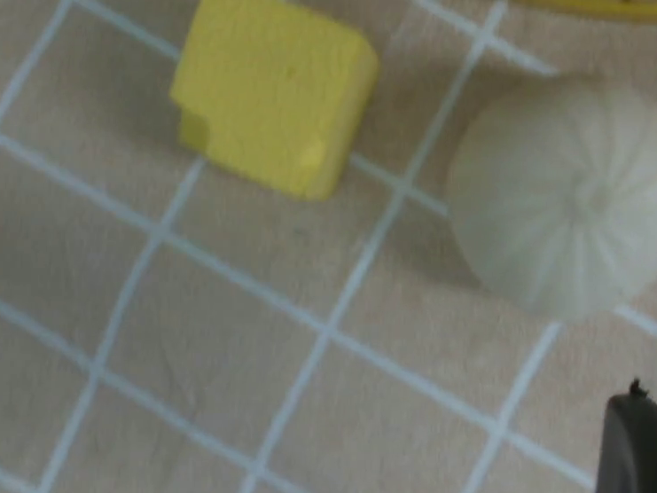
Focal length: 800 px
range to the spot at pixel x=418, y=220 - 20.7 centimeters.
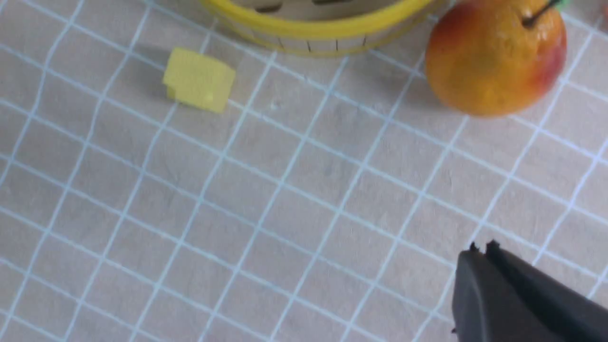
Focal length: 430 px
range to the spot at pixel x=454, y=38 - 25.2 centimeters.
